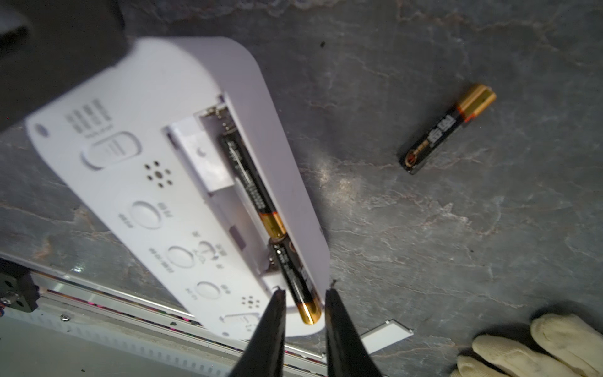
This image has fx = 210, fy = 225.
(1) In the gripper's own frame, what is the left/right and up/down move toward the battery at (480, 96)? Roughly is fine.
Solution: Shift 0.07 metres right and 0.08 metres up.
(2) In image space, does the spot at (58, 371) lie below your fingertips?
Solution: Yes.
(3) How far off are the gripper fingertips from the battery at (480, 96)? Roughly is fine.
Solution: 0.11 metres in a straight line.
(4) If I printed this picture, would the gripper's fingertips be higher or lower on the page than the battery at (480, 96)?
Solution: The gripper's fingertips are lower in the picture.
